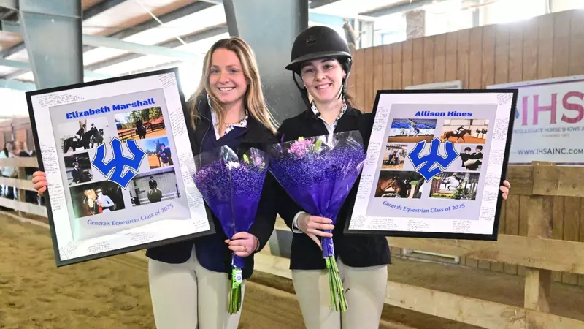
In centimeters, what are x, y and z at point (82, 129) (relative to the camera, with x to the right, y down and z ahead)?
(-69, -11, 143)

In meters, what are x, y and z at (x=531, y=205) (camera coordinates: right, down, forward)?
(1.31, 0.22, 2.38)

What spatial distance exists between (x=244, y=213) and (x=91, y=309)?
2.47 meters

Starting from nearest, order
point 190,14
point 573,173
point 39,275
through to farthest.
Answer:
point 573,173
point 39,275
point 190,14

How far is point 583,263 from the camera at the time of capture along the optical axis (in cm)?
216

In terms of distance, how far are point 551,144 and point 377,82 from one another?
2230mm

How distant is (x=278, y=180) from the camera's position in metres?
1.39

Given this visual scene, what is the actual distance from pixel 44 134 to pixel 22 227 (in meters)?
6.21

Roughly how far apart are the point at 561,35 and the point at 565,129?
880mm

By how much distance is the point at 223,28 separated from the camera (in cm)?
953

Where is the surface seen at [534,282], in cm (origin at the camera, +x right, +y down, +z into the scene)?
(131, 64, 235)

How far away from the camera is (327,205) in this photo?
1.37 meters

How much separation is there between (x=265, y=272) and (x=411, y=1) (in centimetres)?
541

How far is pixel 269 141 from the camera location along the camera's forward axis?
4.76 feet

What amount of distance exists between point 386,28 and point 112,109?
326 inches

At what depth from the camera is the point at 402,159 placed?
147 cm

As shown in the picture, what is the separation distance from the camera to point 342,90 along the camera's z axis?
1.55 m

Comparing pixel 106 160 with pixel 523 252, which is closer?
pixel 106 160

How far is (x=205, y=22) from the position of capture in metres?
9.31

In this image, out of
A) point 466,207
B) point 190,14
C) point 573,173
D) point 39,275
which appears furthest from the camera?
point 190,14

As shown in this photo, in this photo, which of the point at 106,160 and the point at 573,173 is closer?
the point at 106,160

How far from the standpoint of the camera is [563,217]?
425cm

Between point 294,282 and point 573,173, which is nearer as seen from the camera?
point 294,282
